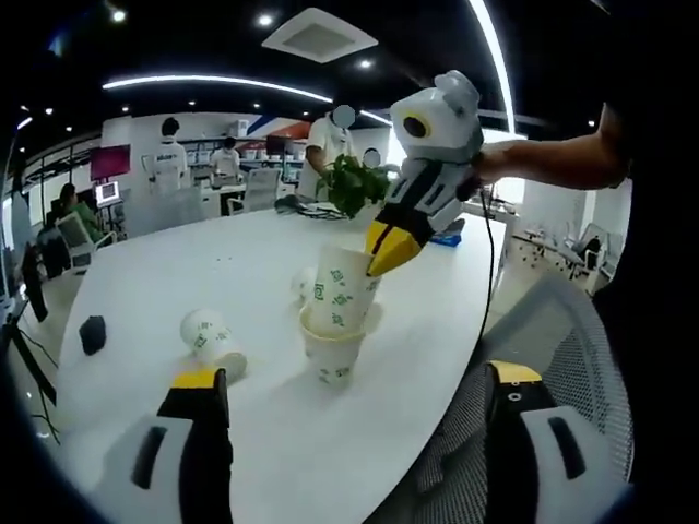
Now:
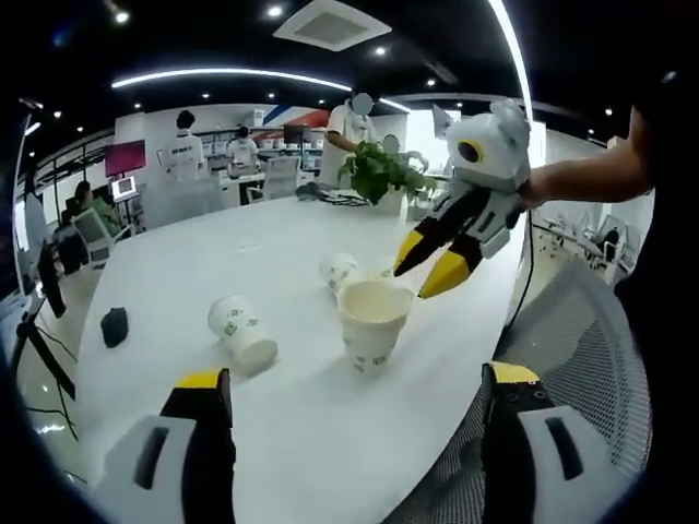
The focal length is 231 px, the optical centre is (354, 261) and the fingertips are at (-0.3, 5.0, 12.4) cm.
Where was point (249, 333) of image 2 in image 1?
[218, 346]
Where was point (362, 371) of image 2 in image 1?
[327, 384]
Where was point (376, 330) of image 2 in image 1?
[338, 342]
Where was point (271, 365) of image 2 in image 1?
[240, 377]
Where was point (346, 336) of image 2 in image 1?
[309, 349]
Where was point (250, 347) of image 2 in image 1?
[219, 360]
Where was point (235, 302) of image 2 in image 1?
[205, 315]
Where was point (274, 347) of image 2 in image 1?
[243, 360]
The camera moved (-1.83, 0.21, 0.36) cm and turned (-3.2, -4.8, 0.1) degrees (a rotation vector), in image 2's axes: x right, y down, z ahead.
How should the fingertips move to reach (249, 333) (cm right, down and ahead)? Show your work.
Match in image 1: (218, 346)
Lens distortion: too large to triangulate
Estimated depth ≈ 23.0 cm
Right of the camera ≈ -11.7 cm
Down from the camera ≈ 8.0 cm
Offset = (right, down, depth) - fingertips = (-11.7, 8.0, 23.0) - (-0.3, 5.0, 12.4) = (-11.4, 3.0, 10.6) cm
Would closing now pinch that exact spot? no
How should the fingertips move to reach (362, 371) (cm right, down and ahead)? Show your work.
Match in image 1: (327, 384)
Lens distortion: too large to triangulate
Estimated depth ≈ 25.2 cm
Right of the camera ≈ 0.9 cm
Down from the camera ≈ 13.0 cm
Offset = (right, down, depth) - fingertips = (0.9, 13.0, 25.2) - (-0.3, 5.0, 12.4) = (1.2, 8.0, 12.8) cm
Would closing now pinch that exact spot? no
